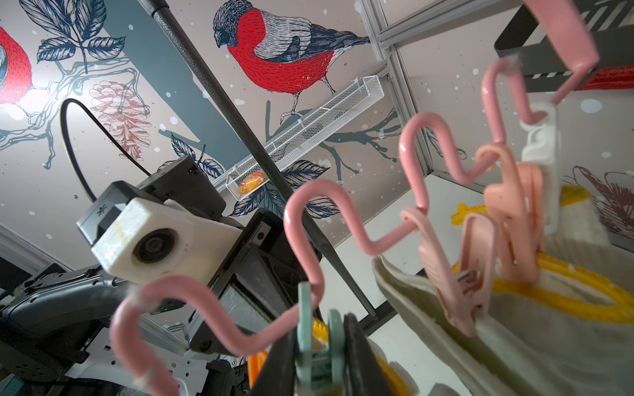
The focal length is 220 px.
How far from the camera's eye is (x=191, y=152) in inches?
23.22

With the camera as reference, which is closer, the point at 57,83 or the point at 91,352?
the point at 91,352

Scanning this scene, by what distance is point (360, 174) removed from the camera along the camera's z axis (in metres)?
0.75

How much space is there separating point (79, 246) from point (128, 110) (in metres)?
0.36

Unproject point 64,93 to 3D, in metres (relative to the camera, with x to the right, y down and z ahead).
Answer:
(-0.550, -0.208, 0.482)

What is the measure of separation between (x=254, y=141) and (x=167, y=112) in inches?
16.47

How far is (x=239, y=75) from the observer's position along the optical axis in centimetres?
56.4

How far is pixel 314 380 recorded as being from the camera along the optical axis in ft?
0.26

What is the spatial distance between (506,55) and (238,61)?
53.8 cm

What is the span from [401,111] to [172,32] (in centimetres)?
63.7

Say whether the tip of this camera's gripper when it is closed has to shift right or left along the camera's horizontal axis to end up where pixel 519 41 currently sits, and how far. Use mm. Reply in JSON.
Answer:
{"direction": "right", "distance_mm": 232}

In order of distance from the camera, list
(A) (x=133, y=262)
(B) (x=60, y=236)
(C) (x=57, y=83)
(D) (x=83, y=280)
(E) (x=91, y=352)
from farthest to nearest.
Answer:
(B) (x=60, y=236)
(C) (x=57, y=83)
(E) (x=91, y=352)
(D) (x=83, y=280)
(A) (x=133, y=262)

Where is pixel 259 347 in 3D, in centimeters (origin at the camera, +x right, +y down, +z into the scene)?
(-2.2, 5.3, 8.3)

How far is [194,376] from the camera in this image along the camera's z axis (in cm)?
41.2

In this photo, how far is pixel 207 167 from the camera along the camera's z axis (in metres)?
0.61

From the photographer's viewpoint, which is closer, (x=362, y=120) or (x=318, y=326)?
(x=318, y=326)

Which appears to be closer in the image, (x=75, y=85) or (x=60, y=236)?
(x=75, y=85)

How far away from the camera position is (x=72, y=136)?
0.51 metres

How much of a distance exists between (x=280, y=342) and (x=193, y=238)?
8.0cm

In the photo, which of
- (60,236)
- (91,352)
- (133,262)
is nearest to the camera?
(133,262)

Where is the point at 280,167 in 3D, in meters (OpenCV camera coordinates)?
(-0.100, -0.073, 0.603)

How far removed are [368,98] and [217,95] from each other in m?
0.43

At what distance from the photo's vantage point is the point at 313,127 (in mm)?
605

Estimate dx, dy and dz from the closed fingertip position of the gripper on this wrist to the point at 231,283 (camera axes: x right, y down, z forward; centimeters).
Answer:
(-6.1, 0.6, 6.0)

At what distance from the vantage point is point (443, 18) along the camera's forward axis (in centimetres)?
40.6

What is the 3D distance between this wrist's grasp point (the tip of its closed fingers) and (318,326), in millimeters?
28

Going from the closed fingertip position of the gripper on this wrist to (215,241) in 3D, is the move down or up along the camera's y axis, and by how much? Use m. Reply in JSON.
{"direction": "up", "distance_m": 0.020}
